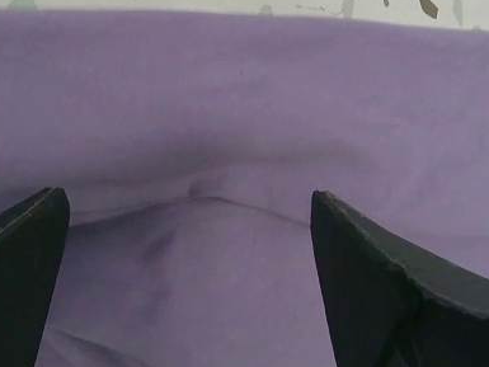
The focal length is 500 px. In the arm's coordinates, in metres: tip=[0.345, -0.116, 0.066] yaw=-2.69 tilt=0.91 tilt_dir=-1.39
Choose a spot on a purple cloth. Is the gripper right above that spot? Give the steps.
Purple cloth: at (188, 131)
Spot straight below the gripper: (148, 182)
Offset right in the picture: about 0.017 m
Offset up in the picture: about 0.021 m
Picture right, in the arm's axes = (cos(yaw), sin(yaw)) = (cos(-2.69), sin(-2.69)) = (-0.900, -0.436)
Picture up, in the arm's axes = (-sin(yaw), cos(yaw)) = (0.436, -0.900)
Move = offset right * picture right + offset up * picture up = 0.017 * (-0.900, -0.436) + 0.021 * (0.436, -0.900) = (-0.006, -0.026) m
Goal = tip + move = (0.345, -0.116) + (-0.006, -0.026) = (0.339, -0.142) m
Distance to move = sqrt((-0.006)^2 + (-0.026)^2) = 0.027 m
Lined up (within 0.02 m)? 0.027 >= 0.02, so no
